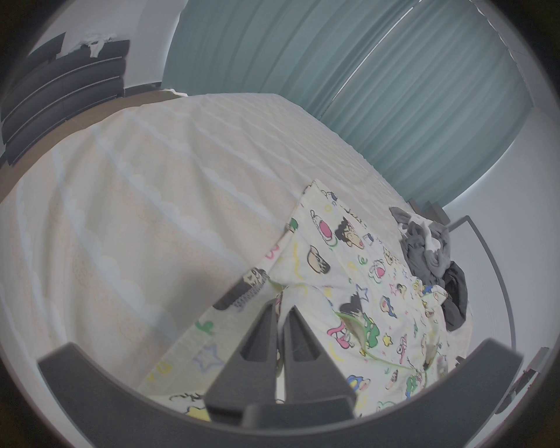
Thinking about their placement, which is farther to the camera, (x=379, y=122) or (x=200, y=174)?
(x=379, y=122)

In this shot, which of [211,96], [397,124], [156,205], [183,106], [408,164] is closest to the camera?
[156,205]

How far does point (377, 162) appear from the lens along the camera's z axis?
1.157m

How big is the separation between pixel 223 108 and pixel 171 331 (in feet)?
1.465

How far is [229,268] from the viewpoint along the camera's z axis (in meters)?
0.124

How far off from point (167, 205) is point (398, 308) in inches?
15.23

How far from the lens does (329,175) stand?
36.0 cm

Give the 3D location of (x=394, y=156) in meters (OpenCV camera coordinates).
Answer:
(1.018, -0.593, 1.068)

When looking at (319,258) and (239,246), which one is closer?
(239,246)

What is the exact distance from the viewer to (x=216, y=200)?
6.20 inches

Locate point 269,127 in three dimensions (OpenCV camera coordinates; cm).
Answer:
(-2.9, -25.8, 36.3)

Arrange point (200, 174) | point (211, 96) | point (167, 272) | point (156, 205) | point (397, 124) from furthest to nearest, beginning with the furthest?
point (397, 124) → point (211, 96) → point (200, 174) → point (156, 205) → point (167, 272)

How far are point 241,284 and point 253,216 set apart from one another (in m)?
0.080

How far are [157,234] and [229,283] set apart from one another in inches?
2.96

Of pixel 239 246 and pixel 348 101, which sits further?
pixel 348 101

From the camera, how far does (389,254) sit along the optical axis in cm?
29.3

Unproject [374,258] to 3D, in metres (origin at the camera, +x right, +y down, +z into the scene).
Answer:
(0.178, 0.066, 0.253)

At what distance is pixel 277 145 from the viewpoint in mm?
317

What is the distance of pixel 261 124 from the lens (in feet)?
1.151

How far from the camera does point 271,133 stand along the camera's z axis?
344mm

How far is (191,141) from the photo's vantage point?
0.624 ft

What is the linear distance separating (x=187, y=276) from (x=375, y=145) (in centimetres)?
148.1

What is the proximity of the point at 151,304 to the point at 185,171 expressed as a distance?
14.4 cm
